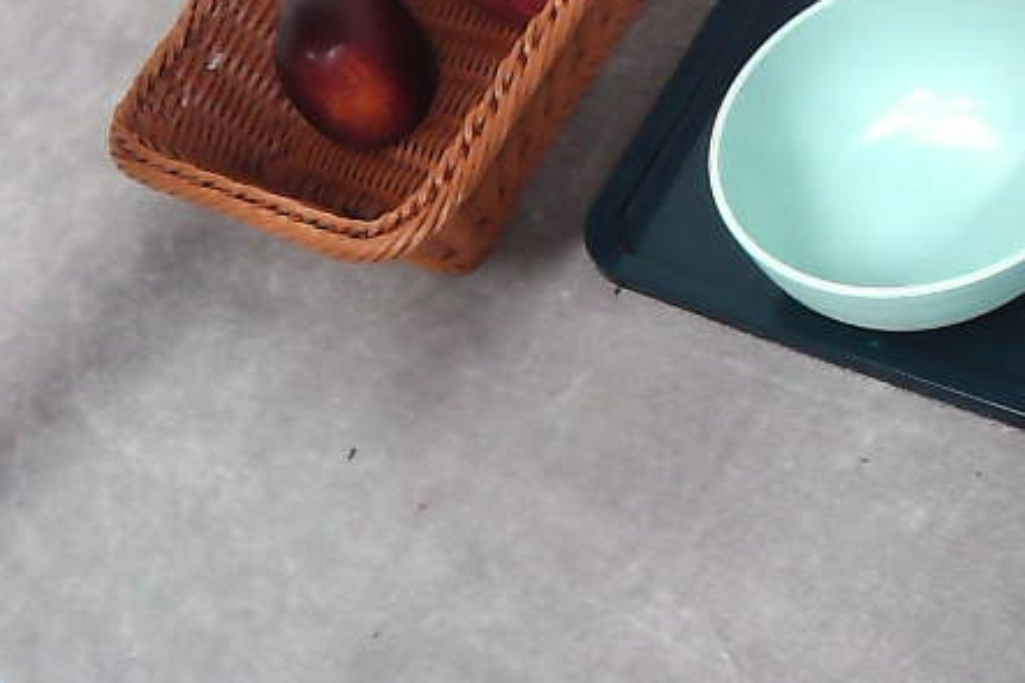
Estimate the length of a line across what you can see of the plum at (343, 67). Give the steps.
Real size ≈ 6.2 cm
Edge pixels: (298, 113), (406, 5)
Size in the image = √((406 - 298)² + (113 - 5)²) = 153 px
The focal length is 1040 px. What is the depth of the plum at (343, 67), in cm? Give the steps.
Distance from the camera = focal length · real size / size in the image = 1040 · 6.2 / 153 = 42.1 cm
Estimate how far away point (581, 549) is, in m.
0.36
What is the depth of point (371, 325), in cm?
43.2
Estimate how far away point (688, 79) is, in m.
0.42
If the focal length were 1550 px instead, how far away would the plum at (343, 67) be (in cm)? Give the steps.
Distance from the camera = focal length · real size / size in the image = 1550 · 6.2 / 153 = 62.8 cm
